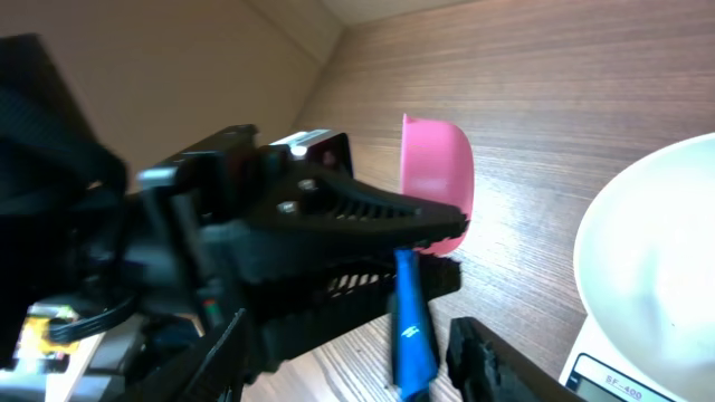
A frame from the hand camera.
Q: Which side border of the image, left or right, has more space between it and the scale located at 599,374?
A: left
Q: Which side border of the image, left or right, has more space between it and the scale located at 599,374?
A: left
